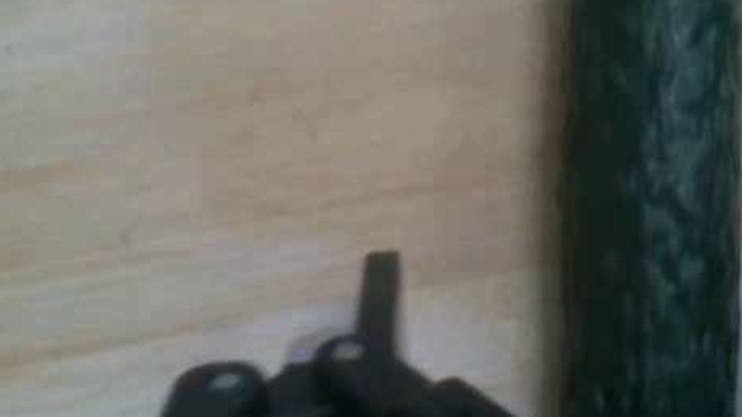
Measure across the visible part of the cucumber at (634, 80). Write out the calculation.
True size ≈ 3.5 cm
Opposite edges: (564, 78), (741, 85)
Apparent size = √((741 - 564)² + (85 - 78)²) = 177 px
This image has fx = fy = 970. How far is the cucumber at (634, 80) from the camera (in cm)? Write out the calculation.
Distance = focal length × true size / apparent size = 970 × 3.5 / 177 = 19.2 cm
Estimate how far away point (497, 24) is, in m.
0.24
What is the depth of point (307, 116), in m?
0.24
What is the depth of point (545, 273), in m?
0.23
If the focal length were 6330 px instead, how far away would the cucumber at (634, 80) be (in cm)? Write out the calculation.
Distance = focal length × true size / apparent size = 6330 × 3.5 / 177 = 125.2 cm
